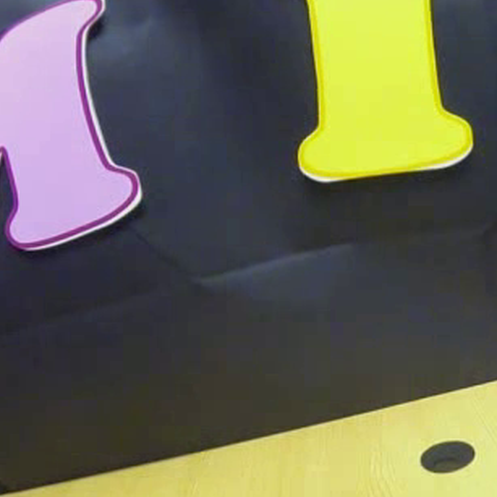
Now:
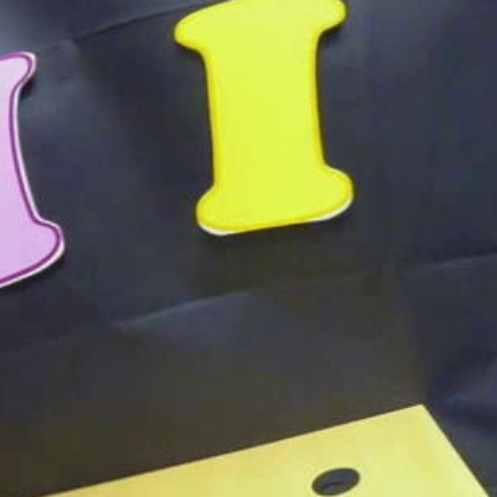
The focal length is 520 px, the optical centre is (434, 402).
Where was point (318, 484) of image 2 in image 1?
[427, 459]
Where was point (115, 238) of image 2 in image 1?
[200, 187]
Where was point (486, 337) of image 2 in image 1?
out of view
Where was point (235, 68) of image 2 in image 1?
[340, 5]
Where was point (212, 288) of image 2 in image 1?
[311, 241]
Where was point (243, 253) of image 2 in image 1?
[347, 203]
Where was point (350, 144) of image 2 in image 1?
[468, 89]
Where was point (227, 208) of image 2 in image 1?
[332, 152]
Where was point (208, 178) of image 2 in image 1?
[310, 120]
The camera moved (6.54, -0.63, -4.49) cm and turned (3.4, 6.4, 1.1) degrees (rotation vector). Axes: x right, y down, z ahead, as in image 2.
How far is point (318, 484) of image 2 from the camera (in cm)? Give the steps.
Match in image 1: (427, 459)
Lens distortion: too large to triangulate
Depth ≈ 53.9 cm
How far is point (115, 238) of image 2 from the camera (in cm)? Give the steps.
Match in image 1: (200, 187)
Lens distortion: too large to triangulate
Depth ≈ 44.5 cm
